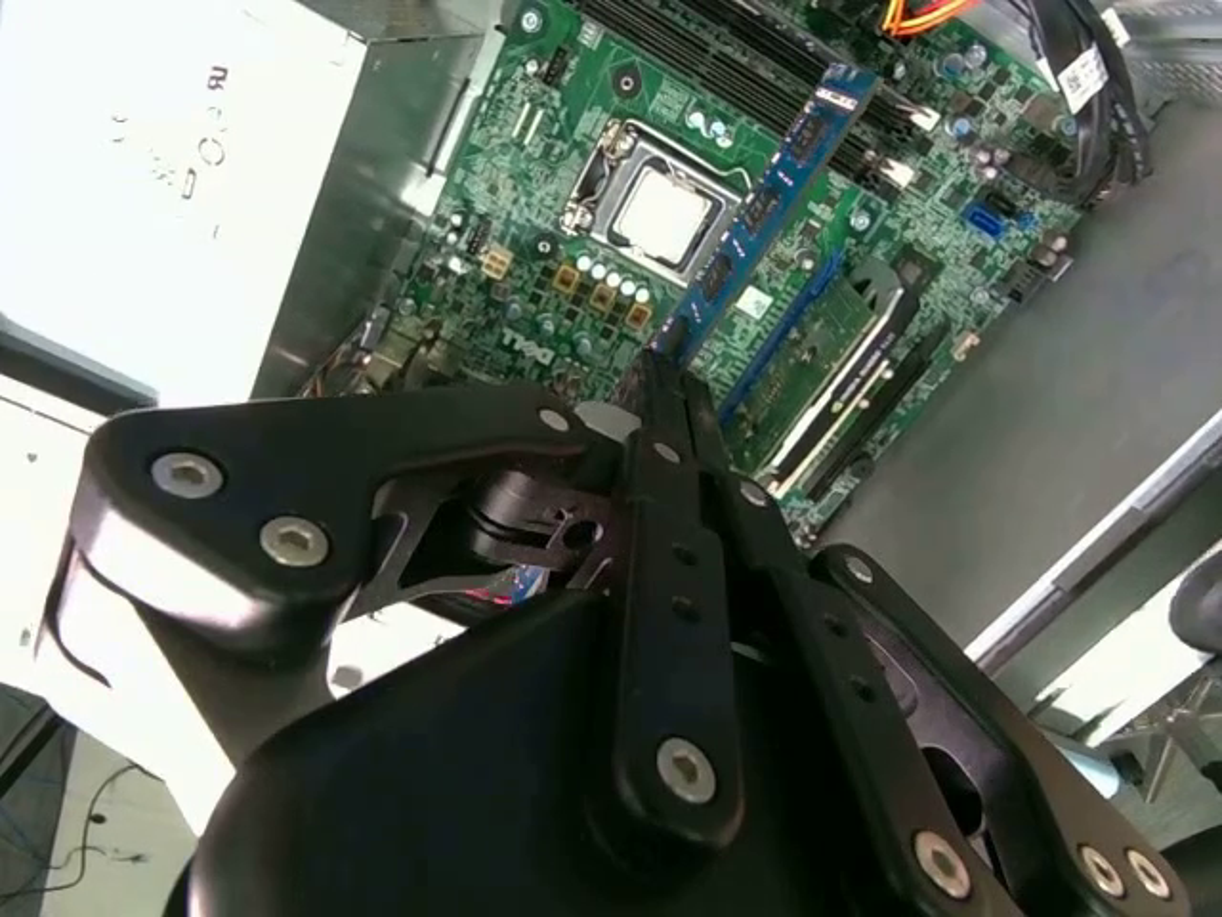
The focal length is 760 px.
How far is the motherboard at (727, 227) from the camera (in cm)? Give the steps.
True size ≈ 24.7 cm
Edges: (467, 131), (990, 324)
Size in the image = √((990 − 467)² + (324 − 131)²) = 557 px
Depth = focal length × true size ÷ size in the image = 760 × 24.7 ÷ 557 = 33.7 cm
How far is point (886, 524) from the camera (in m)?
0.358
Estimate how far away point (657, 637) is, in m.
0.079
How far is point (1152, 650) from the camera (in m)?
0.454
